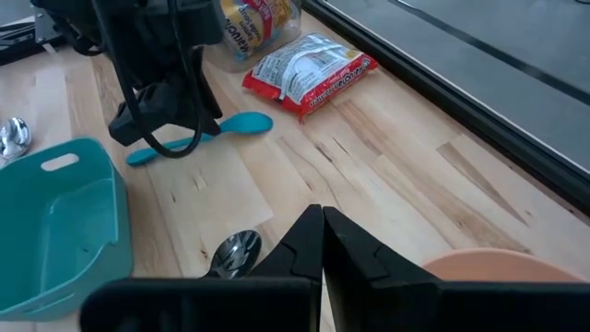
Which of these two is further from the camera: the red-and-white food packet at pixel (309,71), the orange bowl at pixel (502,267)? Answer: The red-and-white food packet.
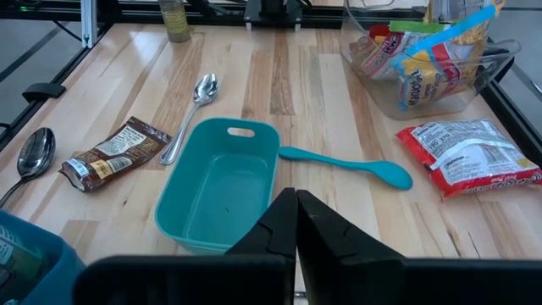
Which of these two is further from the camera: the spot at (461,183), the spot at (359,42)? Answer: The spot at (359,42).
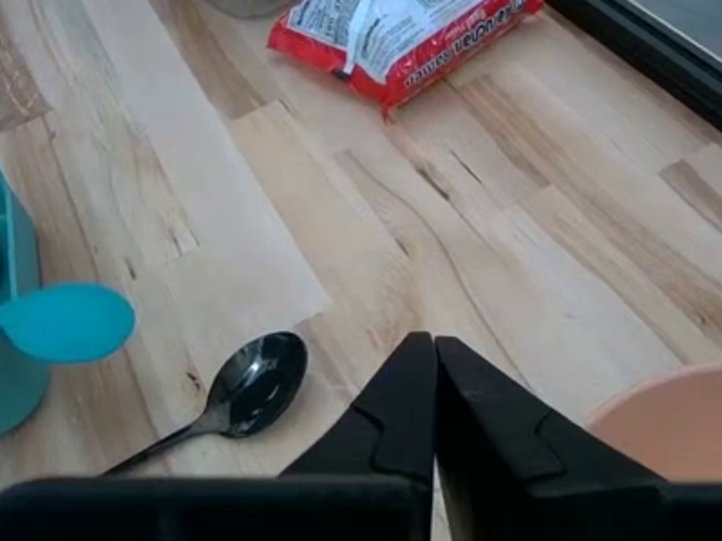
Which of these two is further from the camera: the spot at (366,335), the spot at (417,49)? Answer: The spot at (417,49).
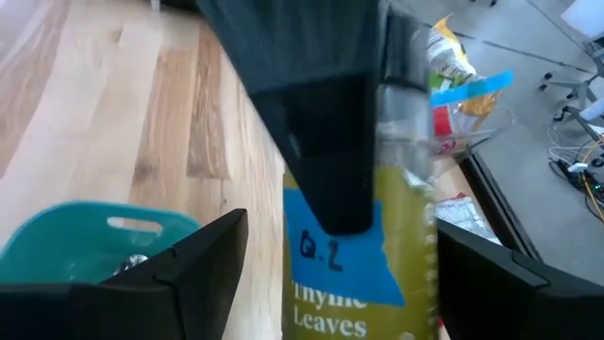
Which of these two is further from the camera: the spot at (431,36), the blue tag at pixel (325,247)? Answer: The spot at (431,36).
